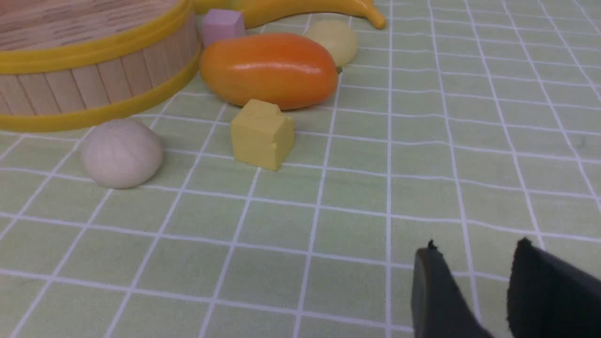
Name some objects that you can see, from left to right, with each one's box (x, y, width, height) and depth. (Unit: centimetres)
wooden basket: [0, 0, 201, 132], 31.1 cm
white round object: [81, 119, 82, 70], 28.2 cm
orange toy vegetable: [200, 33, 140, 77], 33.4 cm
purple block: [201, 9, 45, 39], 40.9 cm
yellow block: [231, 100, 63, 71], 29.5 cm
white round object: [305, 20, 53, 46], 40.0 cm

